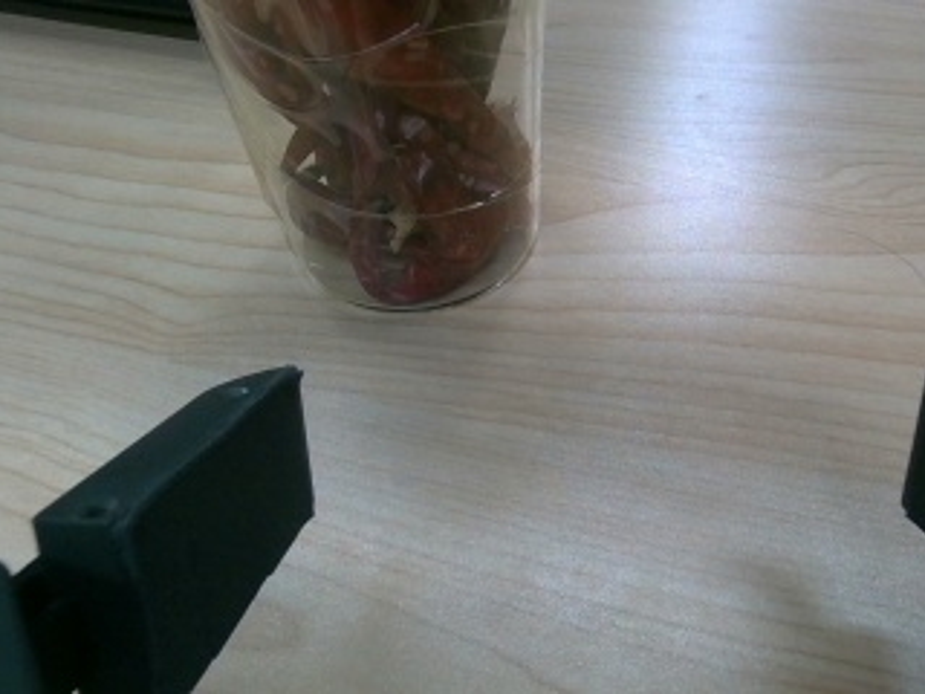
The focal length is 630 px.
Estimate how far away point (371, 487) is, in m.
0.123
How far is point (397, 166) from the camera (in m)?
0.122
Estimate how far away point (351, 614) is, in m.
0.108
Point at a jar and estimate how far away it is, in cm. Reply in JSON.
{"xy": [383, 91], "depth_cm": 11.0}
